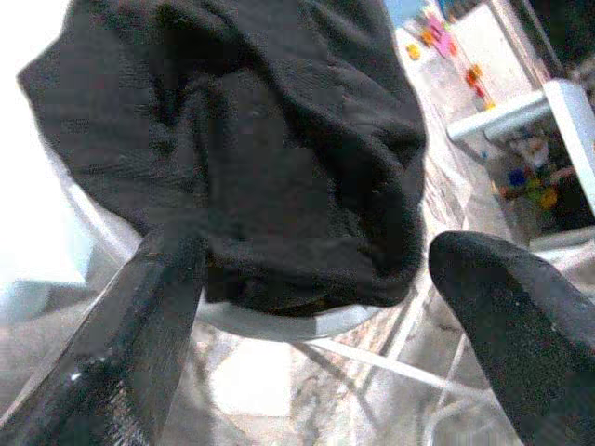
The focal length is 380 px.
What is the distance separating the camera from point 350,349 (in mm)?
908

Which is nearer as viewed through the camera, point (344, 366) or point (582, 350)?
point (582, 350)

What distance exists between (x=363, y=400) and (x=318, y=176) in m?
0.953

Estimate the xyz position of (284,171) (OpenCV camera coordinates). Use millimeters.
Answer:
(-8, -23, 160)

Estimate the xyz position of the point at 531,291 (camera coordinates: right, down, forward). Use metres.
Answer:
(0.040, 0.012, 0.066)

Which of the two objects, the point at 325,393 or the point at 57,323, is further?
the point at 325,393

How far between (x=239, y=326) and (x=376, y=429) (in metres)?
0.947

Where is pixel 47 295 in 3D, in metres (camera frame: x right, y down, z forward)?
(-0.427, 0.118, 0.626)

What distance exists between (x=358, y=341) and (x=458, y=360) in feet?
1.086

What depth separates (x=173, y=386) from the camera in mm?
82

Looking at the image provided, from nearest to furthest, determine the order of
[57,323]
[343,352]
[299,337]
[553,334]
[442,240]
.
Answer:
[553,334], [442,240], [299,337], [57,323], [343,352]

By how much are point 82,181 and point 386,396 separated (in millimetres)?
1046

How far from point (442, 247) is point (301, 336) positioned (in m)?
0.133

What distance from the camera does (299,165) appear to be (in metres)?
0.161

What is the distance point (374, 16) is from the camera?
0.207m

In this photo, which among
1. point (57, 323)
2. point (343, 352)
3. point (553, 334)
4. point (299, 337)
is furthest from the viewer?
point (343, 352)

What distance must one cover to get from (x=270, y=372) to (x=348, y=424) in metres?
0.262

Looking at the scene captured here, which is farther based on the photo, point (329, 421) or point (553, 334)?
point (329, 421)

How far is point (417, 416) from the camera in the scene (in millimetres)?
1077

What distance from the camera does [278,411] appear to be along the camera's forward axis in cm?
83.2

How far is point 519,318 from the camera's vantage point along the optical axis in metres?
0.069

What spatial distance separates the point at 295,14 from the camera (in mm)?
177

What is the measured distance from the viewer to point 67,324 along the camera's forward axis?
2.094ft
